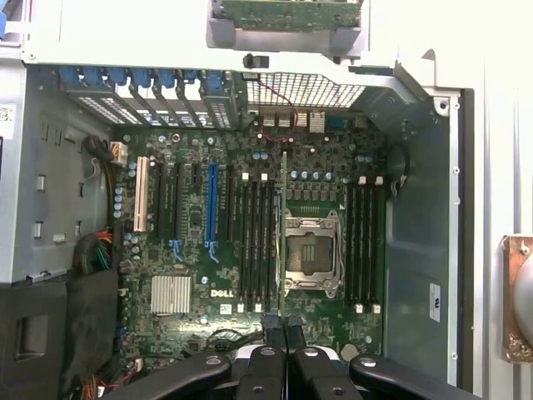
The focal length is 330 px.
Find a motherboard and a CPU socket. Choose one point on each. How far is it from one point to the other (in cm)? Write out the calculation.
Motherboard: at (198, 192), depth ≈ 38.8 cm
CPU socket: at (315, 267), depth ≈ 38.5 cm
Offset in the image plane ≈ 16.3 cm
Depth offset = 38.8 − 38.5 = 0.3 cm
Total distance = √(offset in the image plane² + depth offset²) = √(16.3² + 0.3²) = 16.3 cm
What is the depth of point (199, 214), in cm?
38.7
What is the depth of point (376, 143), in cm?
39.8
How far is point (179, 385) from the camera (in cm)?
7.8
